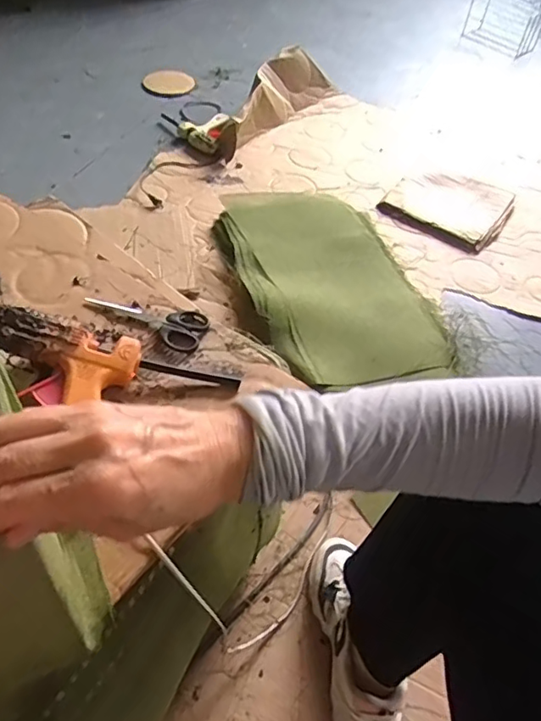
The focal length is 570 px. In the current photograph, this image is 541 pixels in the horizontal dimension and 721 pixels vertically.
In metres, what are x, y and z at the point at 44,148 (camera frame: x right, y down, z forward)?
(-0.588, -0.552, 1.470)

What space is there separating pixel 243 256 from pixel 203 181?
0.344 metres

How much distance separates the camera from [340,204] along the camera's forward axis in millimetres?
1401

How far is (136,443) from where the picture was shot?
10.57 inches

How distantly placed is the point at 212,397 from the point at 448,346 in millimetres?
688

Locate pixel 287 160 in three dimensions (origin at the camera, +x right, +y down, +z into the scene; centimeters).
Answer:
(4.5, -54.4, 154.1)

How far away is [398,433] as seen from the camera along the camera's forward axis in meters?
0.320

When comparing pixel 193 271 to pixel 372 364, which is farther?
pixel 193 271

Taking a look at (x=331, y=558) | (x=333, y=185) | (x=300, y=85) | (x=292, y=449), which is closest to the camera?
(x=292, y=449)

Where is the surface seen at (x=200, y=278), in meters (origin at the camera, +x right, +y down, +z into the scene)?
(-0.150, -0.175, 1.210)

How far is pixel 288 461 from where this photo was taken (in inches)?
11.76

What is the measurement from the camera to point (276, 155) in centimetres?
156.8

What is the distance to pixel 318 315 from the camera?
3.592 ft

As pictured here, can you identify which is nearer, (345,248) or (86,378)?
(86,378)

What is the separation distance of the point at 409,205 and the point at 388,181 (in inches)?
9.52

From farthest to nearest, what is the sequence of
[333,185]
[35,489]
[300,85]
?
[300,85] → [333,185] → [35,489]

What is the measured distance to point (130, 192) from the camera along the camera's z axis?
138.0 centimetres

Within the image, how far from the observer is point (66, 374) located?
58.0 centimetres

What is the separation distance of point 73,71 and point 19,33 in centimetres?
49.0

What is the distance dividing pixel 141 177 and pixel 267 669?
1129mm

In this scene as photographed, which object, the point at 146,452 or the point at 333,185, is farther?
the point at 333,185

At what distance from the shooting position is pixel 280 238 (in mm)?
1237

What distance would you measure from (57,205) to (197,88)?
3.697 feet
